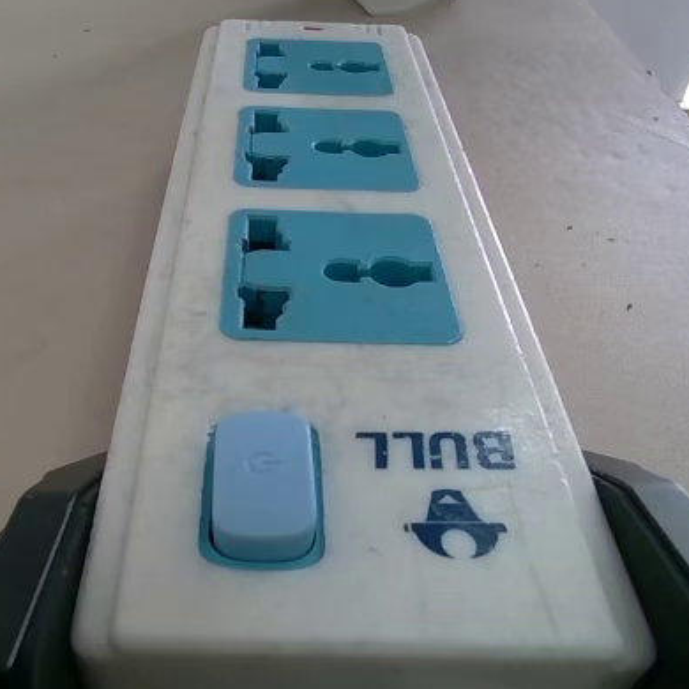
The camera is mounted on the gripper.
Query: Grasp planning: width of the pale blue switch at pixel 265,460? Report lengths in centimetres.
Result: Probably around 1 centimetre.
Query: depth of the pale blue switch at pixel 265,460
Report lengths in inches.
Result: I'd estimate 3 inches.
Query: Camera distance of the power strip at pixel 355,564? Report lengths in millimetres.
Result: The depth is 70 millimetres.
